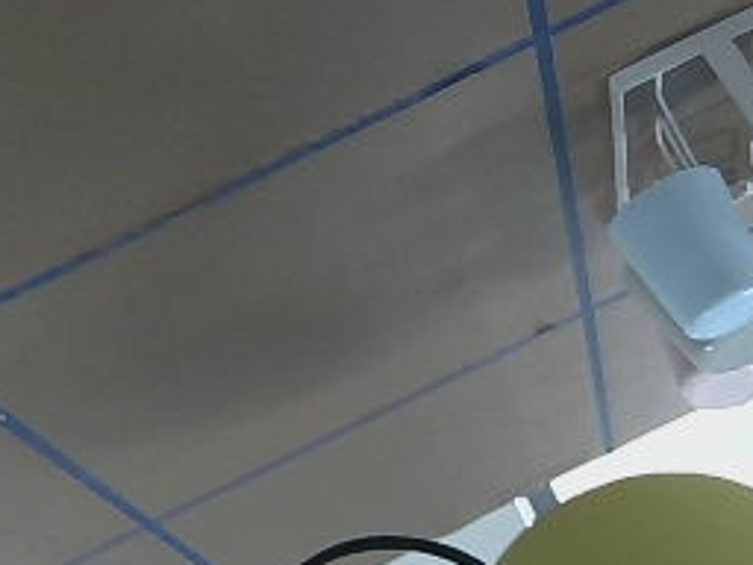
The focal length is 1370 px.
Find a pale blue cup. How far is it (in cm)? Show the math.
Pixel: (680, 236)
Edge pixels: (653, 185), (737, 331)
Span in pixels = √((737 − 653)² + (331 − 185)²) = 168 px
True span ≈ 9.8 cm
Distance = focal length × true span ÷ span in pixels = 1370 × 9.8 ÷ 168 = 79.9 cm
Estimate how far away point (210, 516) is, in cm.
114.7
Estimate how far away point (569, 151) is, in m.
0.90
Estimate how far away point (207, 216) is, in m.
0.78
